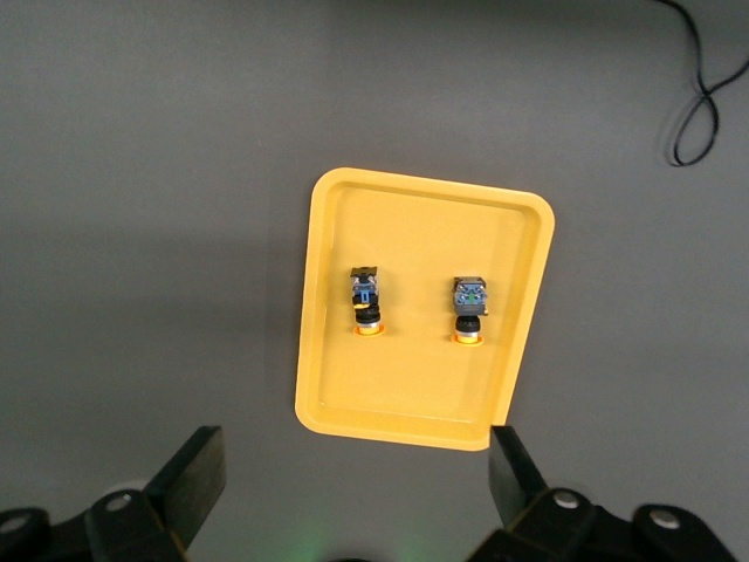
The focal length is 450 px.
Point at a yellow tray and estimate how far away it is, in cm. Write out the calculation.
Location: (421, 224)
Edges: (304, 296), (529, 326)
Size in the image = √((529 − 304)² + (326 − 296)²) = 227 px
True size ≈ 26.4 cm
Depth = focal length × true size / size in the image = 450 × 26.4 / 227 = 52.3 cm
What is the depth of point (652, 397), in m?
0.584
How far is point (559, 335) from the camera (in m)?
0.560
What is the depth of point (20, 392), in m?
0.600
